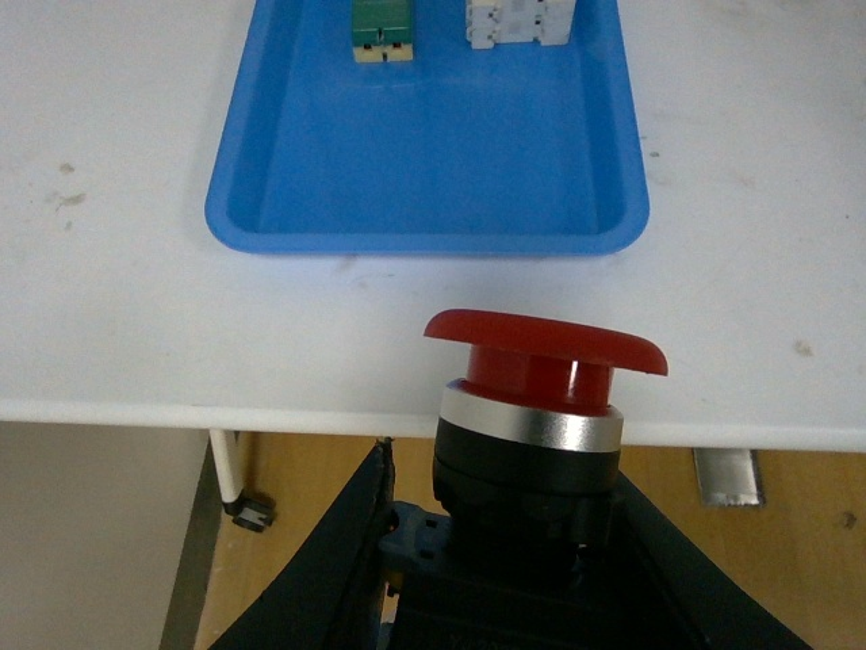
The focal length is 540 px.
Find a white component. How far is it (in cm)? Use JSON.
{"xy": [551, 30], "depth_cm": 40.0}
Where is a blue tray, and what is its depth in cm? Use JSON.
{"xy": [462, 149], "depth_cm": 37.7}
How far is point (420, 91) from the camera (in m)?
0.399
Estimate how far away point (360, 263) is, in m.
0.346
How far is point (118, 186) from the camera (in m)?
0.379
